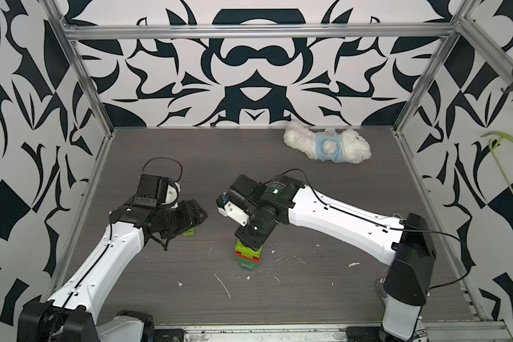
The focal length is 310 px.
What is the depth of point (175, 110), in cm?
120.0
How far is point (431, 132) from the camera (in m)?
1.078
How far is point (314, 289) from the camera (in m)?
0.844
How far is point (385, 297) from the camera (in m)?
0.803
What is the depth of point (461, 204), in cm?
94.1
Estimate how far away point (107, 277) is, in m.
0.479
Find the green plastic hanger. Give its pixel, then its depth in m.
(492, 143), 0.801 m
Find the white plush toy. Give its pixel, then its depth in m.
(348, 146), 1.054 m
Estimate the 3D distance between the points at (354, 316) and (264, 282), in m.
0.246
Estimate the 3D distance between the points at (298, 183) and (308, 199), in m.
0.039
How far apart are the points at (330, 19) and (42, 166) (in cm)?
95.6
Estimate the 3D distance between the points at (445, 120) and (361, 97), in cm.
28.7
